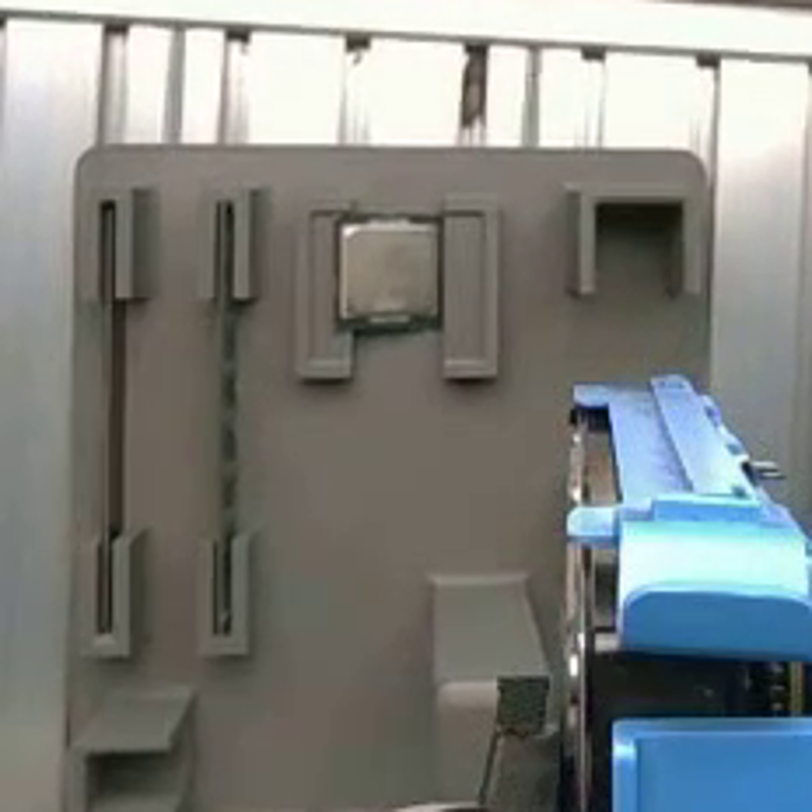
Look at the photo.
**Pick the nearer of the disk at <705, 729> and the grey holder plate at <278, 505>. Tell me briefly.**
The disk is in front.

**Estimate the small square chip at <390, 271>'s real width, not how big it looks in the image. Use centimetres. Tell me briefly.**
Roughly 3.3 cm.

